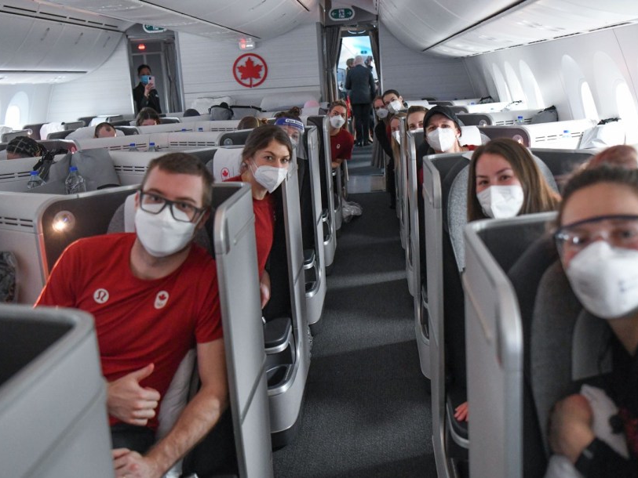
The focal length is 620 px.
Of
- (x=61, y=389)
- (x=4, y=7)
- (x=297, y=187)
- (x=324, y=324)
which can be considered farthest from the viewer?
(x=4, y=7)

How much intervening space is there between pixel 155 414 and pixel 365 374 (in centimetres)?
216

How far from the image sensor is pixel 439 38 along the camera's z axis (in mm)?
10084

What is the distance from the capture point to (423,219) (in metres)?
3.92

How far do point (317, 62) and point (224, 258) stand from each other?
1486 cm

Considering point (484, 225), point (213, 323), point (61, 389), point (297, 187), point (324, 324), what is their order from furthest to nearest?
1. point (324, 324)
2. point (297, 187)
3. point (213, 323)
4. point (484, 225)
5. point (61, 389)

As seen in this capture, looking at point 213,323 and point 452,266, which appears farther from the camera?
point 452,266

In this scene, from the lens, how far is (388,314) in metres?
5.13

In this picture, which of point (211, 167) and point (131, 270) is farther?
point (211, 167)

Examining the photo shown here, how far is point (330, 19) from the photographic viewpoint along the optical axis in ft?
54.3

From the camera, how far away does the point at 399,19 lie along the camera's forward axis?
1080 cm

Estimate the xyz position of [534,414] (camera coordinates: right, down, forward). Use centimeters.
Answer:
(50, 41, 143)

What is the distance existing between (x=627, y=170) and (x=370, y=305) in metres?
4.03

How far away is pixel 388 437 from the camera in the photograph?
10.9 ft

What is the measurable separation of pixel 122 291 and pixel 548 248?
140 cm

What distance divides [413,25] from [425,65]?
661 cm

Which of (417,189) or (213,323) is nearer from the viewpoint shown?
(213,323)

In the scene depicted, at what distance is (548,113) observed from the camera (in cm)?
685

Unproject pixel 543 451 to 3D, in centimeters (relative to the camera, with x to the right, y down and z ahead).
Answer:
(53, 50, 145)

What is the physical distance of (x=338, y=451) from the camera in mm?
3252

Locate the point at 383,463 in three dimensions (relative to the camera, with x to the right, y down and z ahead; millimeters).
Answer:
(323, 1124, 3110)

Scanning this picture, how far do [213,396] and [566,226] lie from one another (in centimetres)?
128

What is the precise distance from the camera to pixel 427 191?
8.84 feet
